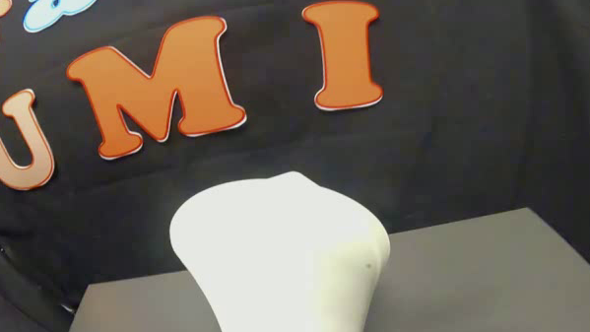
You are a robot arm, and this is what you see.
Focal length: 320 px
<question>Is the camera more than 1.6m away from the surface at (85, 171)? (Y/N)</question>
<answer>N</answer>
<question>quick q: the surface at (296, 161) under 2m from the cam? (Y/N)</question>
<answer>Y</answer>
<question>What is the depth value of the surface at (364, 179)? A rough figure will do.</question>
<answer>around 0.87m</answer>
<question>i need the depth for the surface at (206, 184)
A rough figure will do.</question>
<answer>around 0.80m</answer>
